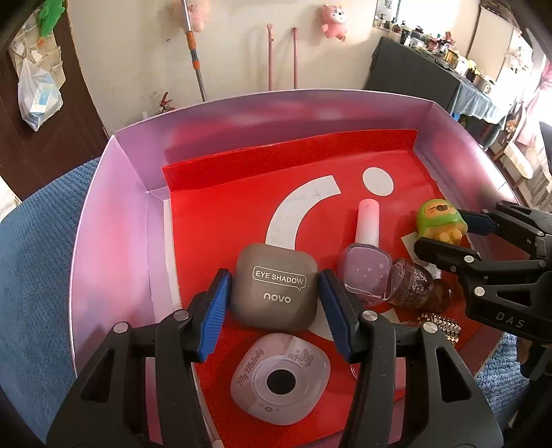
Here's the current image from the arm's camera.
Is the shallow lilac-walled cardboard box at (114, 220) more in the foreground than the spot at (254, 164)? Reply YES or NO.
YES
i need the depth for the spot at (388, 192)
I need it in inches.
6.7 in
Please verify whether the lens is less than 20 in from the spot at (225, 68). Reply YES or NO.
NO
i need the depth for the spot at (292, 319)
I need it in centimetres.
10.1 cm
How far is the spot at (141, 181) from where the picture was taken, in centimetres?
14.9 cm
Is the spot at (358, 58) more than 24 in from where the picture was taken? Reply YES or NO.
YES
